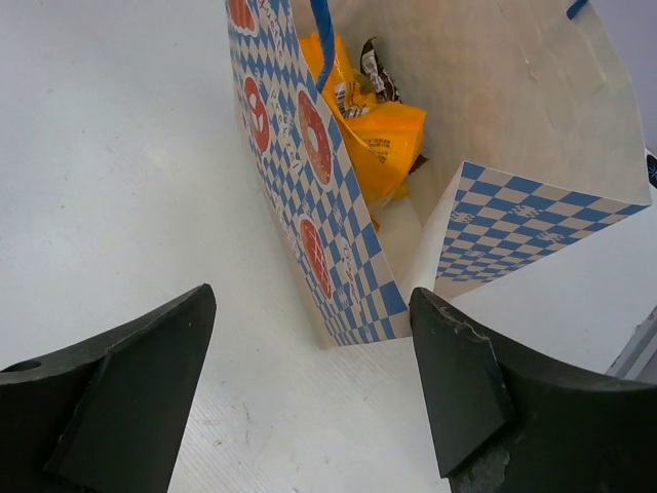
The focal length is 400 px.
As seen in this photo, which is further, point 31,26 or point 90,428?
point 31,26

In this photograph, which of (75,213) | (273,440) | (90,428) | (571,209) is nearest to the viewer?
(90,428)

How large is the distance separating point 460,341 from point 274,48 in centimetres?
18.2

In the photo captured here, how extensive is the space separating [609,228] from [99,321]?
57.3cm

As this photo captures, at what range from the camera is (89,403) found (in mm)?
71

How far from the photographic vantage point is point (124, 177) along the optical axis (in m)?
0.43

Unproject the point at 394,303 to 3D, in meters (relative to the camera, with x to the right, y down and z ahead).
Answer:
(0.027, 0.021, 0.166)

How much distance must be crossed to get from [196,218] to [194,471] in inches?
9.74

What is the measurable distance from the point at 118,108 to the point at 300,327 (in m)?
0.32

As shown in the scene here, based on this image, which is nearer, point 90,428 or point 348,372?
point 90,428

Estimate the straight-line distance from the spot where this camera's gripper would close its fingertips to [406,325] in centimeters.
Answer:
4.4

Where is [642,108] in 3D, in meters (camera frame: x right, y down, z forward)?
(0.380, -0.175, 0.482)

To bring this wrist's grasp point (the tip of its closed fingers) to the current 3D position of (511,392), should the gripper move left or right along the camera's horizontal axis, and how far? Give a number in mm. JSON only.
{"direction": "right", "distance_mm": 39}

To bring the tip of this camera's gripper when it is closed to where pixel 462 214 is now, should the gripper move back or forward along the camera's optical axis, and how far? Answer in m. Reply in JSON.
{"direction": "forward", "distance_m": 0.043}

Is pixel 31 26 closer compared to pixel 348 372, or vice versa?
pixel 348 372

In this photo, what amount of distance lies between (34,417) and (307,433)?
35.9 cm

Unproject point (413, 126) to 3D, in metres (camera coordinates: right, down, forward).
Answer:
(0.063, -0.094, 0.300)

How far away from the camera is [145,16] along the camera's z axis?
49.0 cm

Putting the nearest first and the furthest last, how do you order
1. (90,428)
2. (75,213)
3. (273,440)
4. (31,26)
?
(90,428), (273,440), (75,213), (31,26)

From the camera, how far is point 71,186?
1.403 feet

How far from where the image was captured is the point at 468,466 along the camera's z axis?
91mm

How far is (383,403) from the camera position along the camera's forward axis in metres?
0.40

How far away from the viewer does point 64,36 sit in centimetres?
47.4

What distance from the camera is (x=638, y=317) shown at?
443mm

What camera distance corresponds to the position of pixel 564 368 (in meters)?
0.08

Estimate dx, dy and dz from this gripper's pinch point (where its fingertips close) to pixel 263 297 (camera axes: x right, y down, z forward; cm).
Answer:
(-6.1, 3.0, 26.4)

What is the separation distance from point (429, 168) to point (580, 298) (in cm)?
23.1
